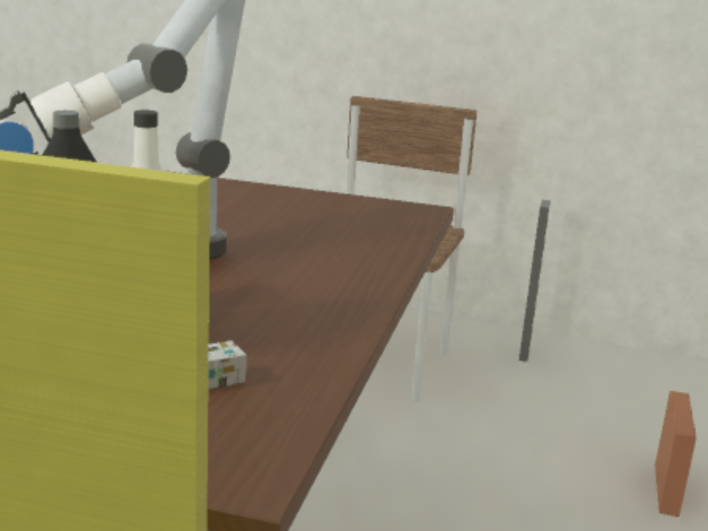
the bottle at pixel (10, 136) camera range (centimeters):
125
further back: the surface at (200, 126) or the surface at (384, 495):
surface at (384, 495)
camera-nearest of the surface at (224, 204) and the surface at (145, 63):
surface at (145, 63)
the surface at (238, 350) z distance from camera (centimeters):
116
